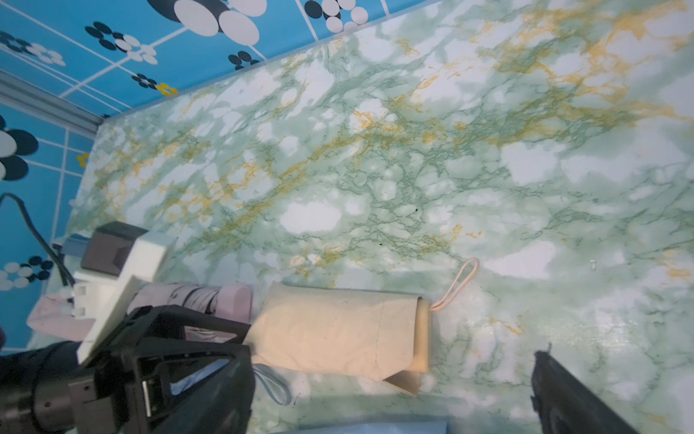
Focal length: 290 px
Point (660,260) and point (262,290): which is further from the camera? point (262,290)
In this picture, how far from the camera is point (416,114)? around 31.4 centimetres
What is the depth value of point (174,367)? around 27.9 centimetres
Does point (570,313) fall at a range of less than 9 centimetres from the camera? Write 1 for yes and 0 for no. 0
